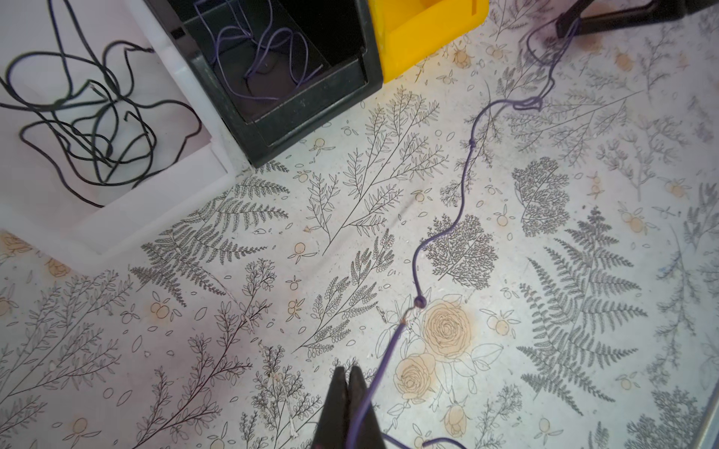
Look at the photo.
- Who's closer to the camera, pixel column 183, row 86 or pixel column 233, row 144?
- pixel column 183, row 86
- How far into the scene is the floral mat seen at column 233, row 310, counting from the camera?
- around 0.182m
- Report the depth value at pixel column 196, row 289.
- around 0.184m
- How far is pixel column 448, row 187 to the floral mat seen at column 233, row 310?
- around 0.190m
- Find the distance between pixel column 444, row 190 and the camera.
- around 0.210m
- How long would a straight line from pixel column 605, row 132 to pixel column 624, row 371 be?
- around 0.189m
- Estimate depth: pixel column 624, row 371.
- around 0.185m
